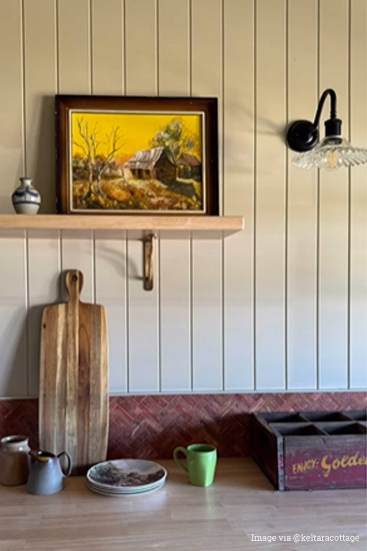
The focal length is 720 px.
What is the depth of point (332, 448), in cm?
167.8
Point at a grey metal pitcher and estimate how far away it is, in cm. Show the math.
Position in the image: (47, 473)
Opposite edges: (33, 493), (62, 451)
Span in the image = sqrt((62 - 33)**2 + (493 - 451)**2) = 51 px
Actual span ~ 11.7 cm
Depth = focal length * actual span / span in the image = 720 * 11.7 / 51 = 165.2 cm
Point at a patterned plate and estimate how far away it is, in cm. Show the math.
Position in the image: (125, 475)
Opposite edges: (86, 477), (166, 473)
Span in the image = sqrt((166 - 86)**2 + (477 - 473)**2) = 80 px
Actual span ~ 19.2 cm
Depth = focal length * actual span / span in the image = 720 * 19.2 / 80 = 172.8 cm
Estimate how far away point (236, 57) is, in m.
1.897
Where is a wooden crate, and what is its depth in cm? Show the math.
Position in the image: (311, 449)
Opposite edges: (251, 443), (366, 454)
Span in the image = sqrt((366 - 251)**2 + (454 - 443)**2) = 116 px
Actual span ~ 27.3 cm
Depth = focal length * actual span / span in the image = 720 * 27.3 / 116 = 169.4 cm
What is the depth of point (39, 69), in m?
1.851
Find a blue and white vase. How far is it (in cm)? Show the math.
Position in the image: (26, 198)
Opposite edges: (24, 177), (27, 213)
Span in the image = sqrt((27 - 24)**2 + (213 - 177)**2) = 36 px
Actual span ~ 9.0 cm
Depth = focal length * actual span / span in the image = 720 * 9.0 / 36 = 180.0 cm
